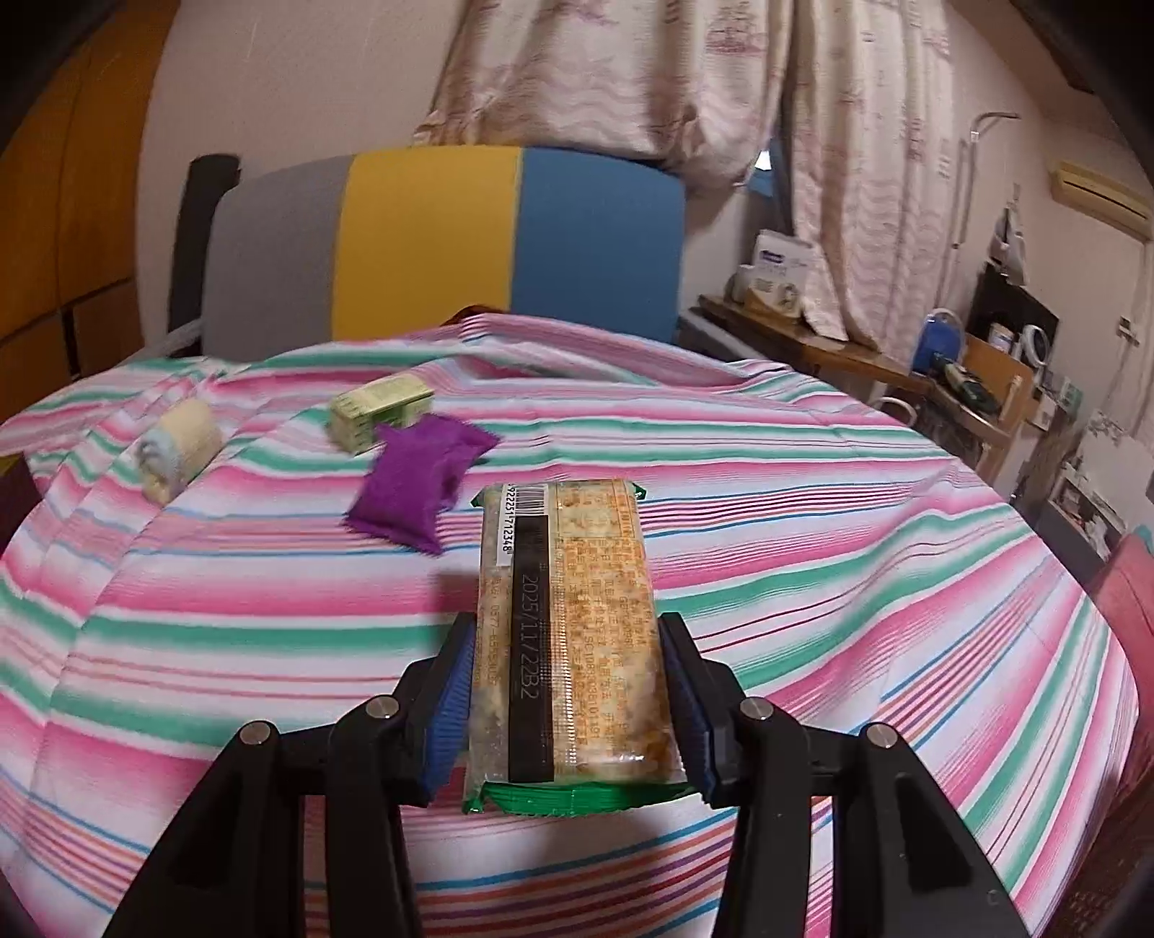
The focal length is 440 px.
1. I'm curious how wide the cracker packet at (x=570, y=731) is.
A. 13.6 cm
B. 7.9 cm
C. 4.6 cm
C. 4.6 cm
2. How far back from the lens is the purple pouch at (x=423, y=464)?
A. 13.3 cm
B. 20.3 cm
B. 20.3 cm
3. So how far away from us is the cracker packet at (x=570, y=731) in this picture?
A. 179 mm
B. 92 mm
B. 92 mm
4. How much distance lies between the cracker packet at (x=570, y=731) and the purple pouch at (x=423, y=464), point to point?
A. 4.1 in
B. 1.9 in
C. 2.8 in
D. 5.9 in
D. 5.9 in
